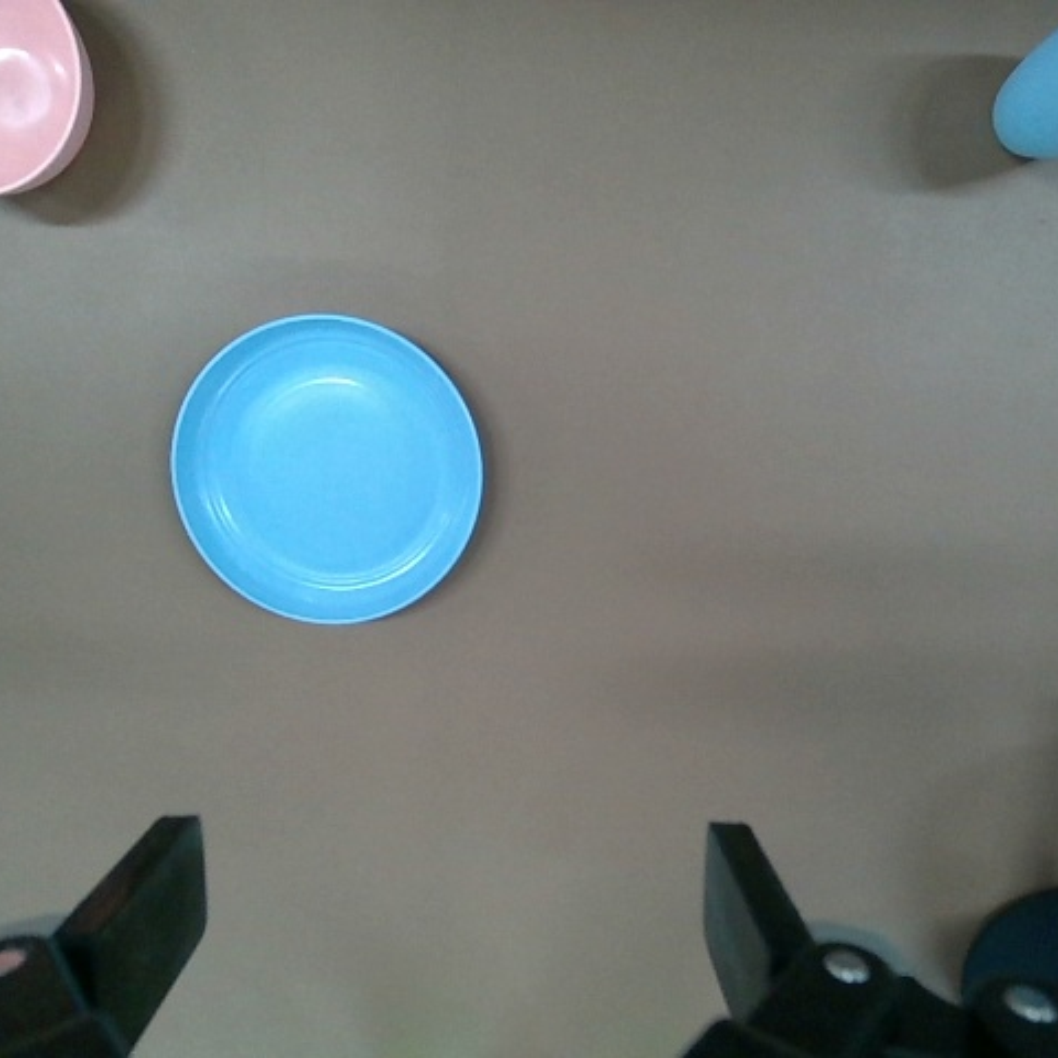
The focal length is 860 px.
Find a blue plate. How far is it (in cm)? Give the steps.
Position in the image: (325, 450)
Opposite edges: (173, 469), (481, 469)
Apparent size = 481 − 173 = 308 px
Actual size ≈ 19.6 cm
Depth = focal length × actual size ÷ apparent size = 860 × 19.6 ÷ 308 = 54.7 cm
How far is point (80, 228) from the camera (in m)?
0.534
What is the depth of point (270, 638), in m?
0.584
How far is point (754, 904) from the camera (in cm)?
11.9
